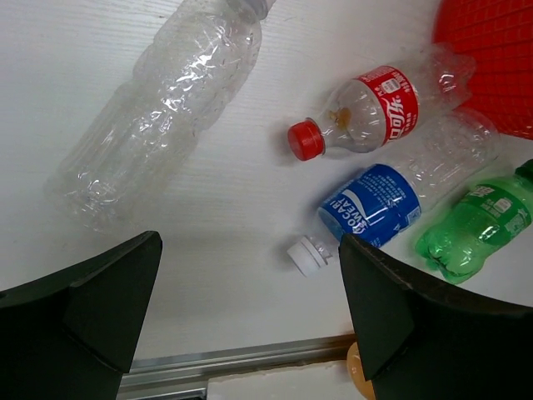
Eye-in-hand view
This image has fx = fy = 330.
(1) Before I do anything, I need to know how wide the blue-label bottle at 376,209 is. Report lengths in m. Roughly is fine. Return JSON.
Solution: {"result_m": 0.06}
(2) Work out how long the blue-label bottle at 376,209 is. Report lengths in m. Roughly is fine. Return JSON.
Solution: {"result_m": 0.21}
(3) Which sits further from the lens, the blue-label bottle at 376,209 or the green bottle at 474,226? Return JSON.
Solution: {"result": "green bottle"}
(4) From this vantage point, how far off is the red-label bottle at 376,113 in m? Roughly is fine. Return JSON.
Solution: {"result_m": 0.24}
